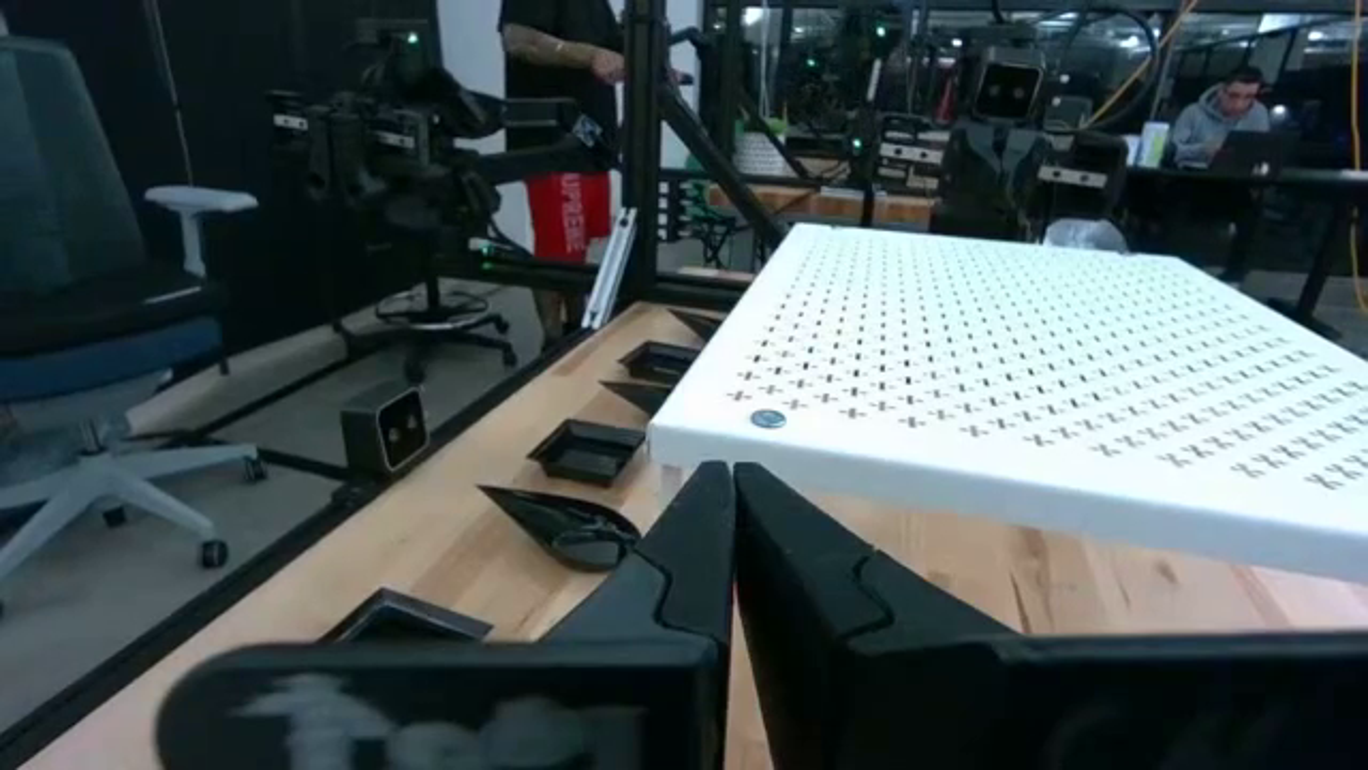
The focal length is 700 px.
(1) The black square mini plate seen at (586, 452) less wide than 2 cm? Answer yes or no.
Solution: No.
